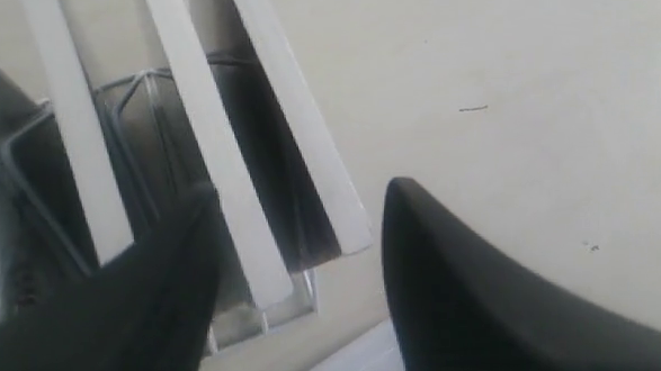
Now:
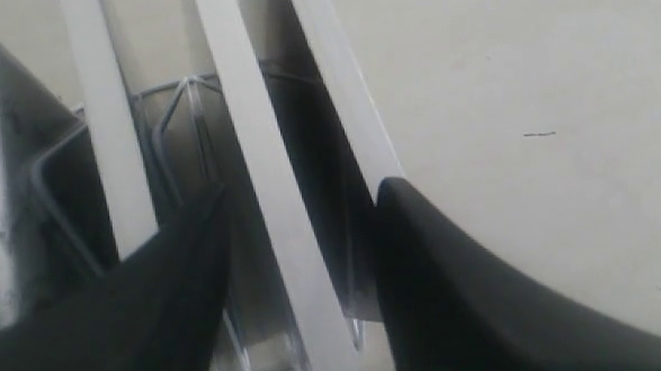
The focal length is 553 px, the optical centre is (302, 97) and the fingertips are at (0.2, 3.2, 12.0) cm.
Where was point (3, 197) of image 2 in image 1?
out of view
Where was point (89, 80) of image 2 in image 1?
[54, 76]
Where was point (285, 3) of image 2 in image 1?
[228, 1]
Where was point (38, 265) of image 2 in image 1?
[12, 231]
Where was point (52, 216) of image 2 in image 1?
[22, 190]
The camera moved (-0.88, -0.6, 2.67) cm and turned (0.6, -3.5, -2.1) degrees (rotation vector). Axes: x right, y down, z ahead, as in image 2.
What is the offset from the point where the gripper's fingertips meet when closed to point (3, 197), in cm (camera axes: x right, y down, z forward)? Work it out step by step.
Match in image 1: out of view, so can't triangulate
Depth by eye ≈ 14.8 cm
Right of the camera = (x - centre x) * depth / focal length = (3 - 302) * 14.8 / 553 = -8.0 cm
Down from the camera = (y - centre y) * depth / focal length = (197 - 97) * 14.8 / 553 = 2.7 cm
Offset = (right, down, depth) - fingertips = (-8.0, 2.7, 14.8) - (0.2, 3.2, 12.0) = (-8.2, -0.5, 2.8) cm
Between the fingers? no
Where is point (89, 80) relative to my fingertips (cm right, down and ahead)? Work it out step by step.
Match in image 1: (54, 76)
Lens distortion: small
Without the rotation = (54, 76) rotated by (-0.6, 3.5, 2.1) degrees = (94, 74)
Shift in y = 74 - 80 = -6 px, too small to triangulate
Depth by eye ≈ 15.3 cm
Right of the camera = (x - centre x) * depth / focal length = (89 - 302) * 15.3 / 553 = -5.9 cm
Down from the camera = (y - centre y) * depth / focal length = (80 - 97) * 15.3 / 553 = -0.5 cm
Offset = (right, down, depth) - fingertips = (-5.9, -0.5, 15.3) - (0.2, 3.2, 12.0) = (-6.1, -3.7, 3.3) cm
Between the fingers? no
